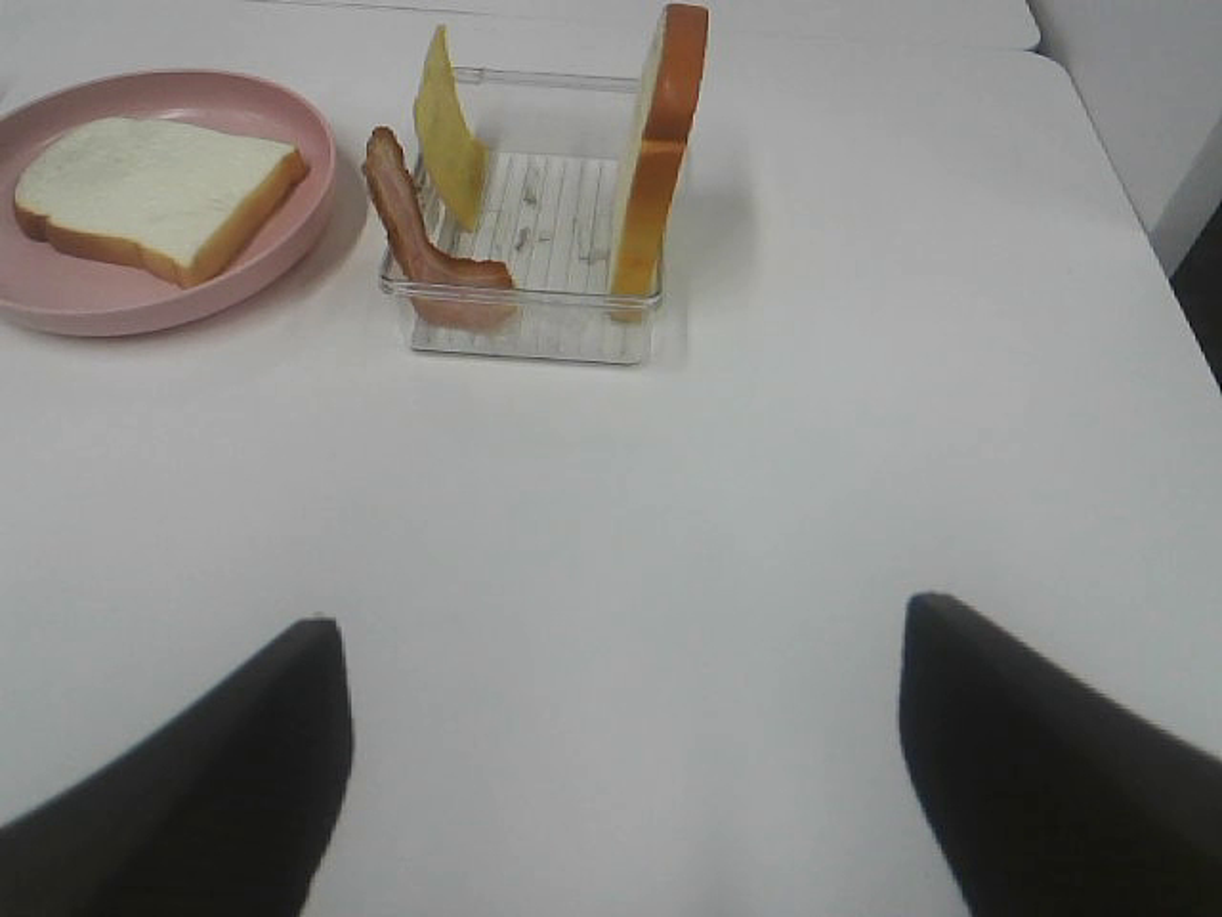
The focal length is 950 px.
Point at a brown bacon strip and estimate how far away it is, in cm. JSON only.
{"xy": [392, 190], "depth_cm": 44.1}
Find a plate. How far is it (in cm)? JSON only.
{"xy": [52, 291], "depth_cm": 49.0}
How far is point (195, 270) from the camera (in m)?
0.48
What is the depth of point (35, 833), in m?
0.07
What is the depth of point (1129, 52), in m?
0.58
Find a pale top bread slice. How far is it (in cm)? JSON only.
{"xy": [167, 199], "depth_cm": 50.3}
